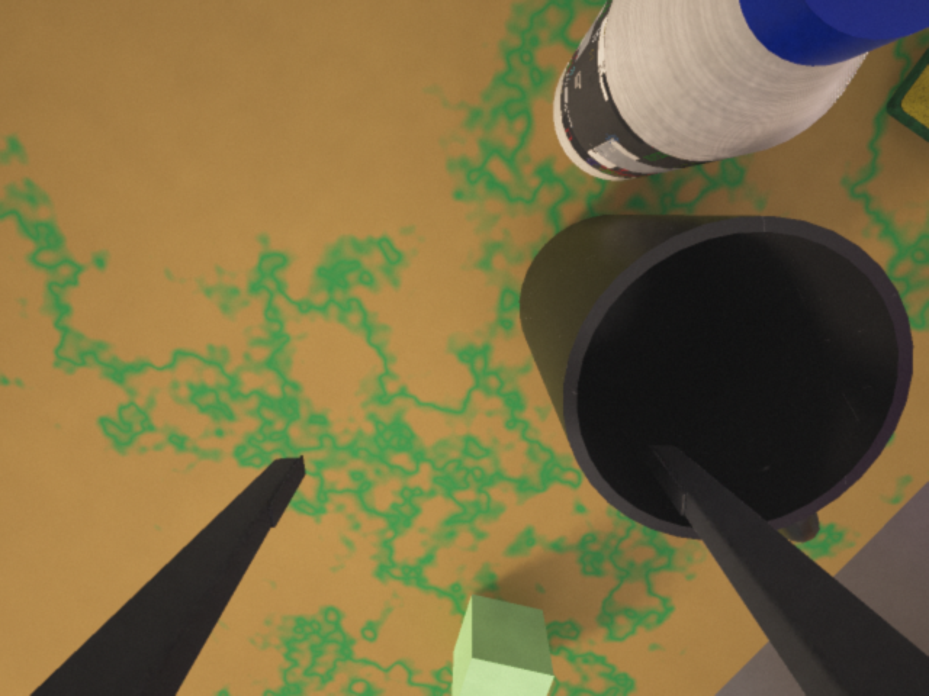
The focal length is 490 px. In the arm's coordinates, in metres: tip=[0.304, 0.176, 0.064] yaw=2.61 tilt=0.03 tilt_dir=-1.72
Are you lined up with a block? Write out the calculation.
Block: at (501, 651)
Going straight down, the gripper lands at: (474, 370)
Error right in the image ≈ 0.009 m
Error up in the image ≈ -0.119 m
Image right, in the arm's axes = (cos(yaw), sin(yaw)) = (cos(2.61), sin(2.61)) = (-0.862, 0.507)
Image up, in the arm's axes = (-sin(yaw), cos(yaw)) = (-0.507, -0.862)
Move = error right * image right + error up * image up = 0.009 * (-0.862, 0.507) + (-0.119) * (-0.507, -0.862) = (0.053, 0.107) m
Target = tip + move = (0.304, 0.176) + (0.053, 0.107) = (0.357, 0.283) m
Length of the move = sqrt(0.053^2 + 0.107^2) = 0.119 m
Lined up (within 0.02 m)? 0.119 >= 0.02, so no
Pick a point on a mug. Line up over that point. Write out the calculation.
Mug: at (719, 358)
Going straight down, the gripper lands at: (474, 370)
Error right in the image ≈ 0.087 m
Error up in the image ≈ 0.014 m
Image right, in the arm's axes = (cos(yaw), sin(yaw)) = (cos(2.61), sin(2.61)) = (-0.862, 0.507)
Image up, in the arm's axes = (-sin(yaw), cos(yaw)) = (-0.507, -0.862)
Move = error right * image right + error up * image up = 0.087 * (-0.862, 0.507) + 0.014 * (-0.507, -0.862) = (-0.082, 0.032) m
Target = tip + move = (0.304, 0.176) + (-0.082, 0.032) = (0.222, 0.208) m
Length of the move = sqrt((-0.082)^2 + 0.032^2) = 0.088 m
Lined up to begin with (within 0.02 m)? 0.088 >= 0.02, so no
